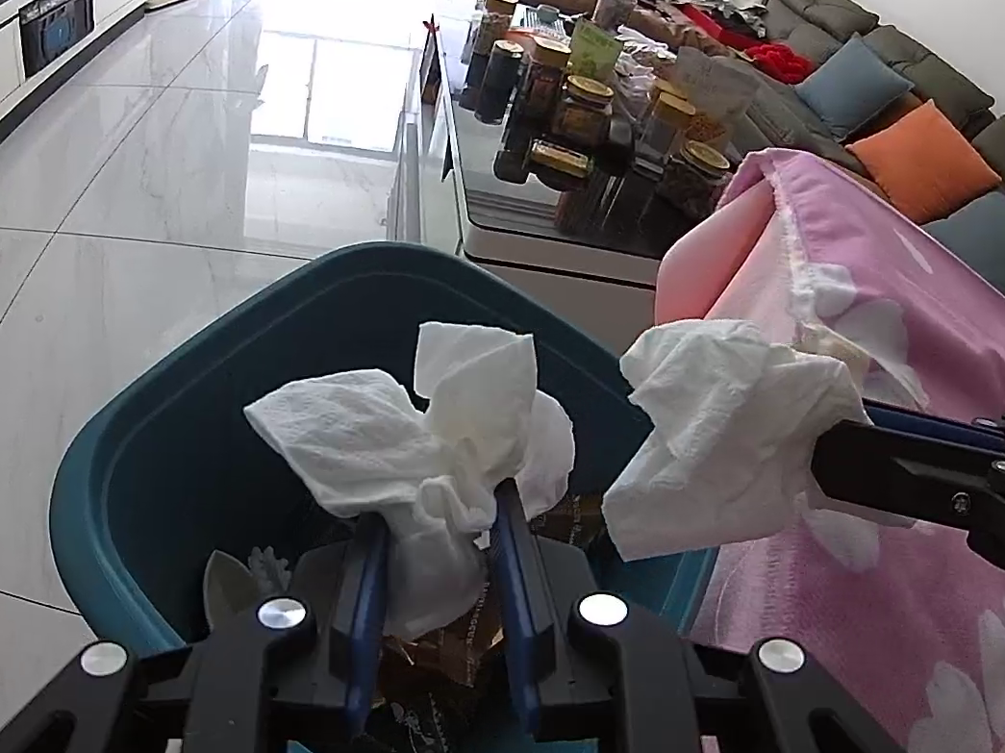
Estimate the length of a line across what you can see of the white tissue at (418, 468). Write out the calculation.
Real size ≈ 4.3 cm
Opposite edges: (346, 516), (536, 391)
Size in pixels = √((536 − 346)² + (516 − 391)²) = 227 px
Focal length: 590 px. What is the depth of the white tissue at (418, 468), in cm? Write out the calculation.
Depth = focal length × real size ÷ size in pixels = 590 × 4.3 ÷ 227 = 11.2 cm
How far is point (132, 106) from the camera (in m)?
1.59
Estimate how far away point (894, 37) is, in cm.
162.2
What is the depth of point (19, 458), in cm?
79.0
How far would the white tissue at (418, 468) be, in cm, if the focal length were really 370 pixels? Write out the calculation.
Depth = focal length × real size ÷ size in pixels = 370 × 4.3 ÷ 227 = 7.0 cm
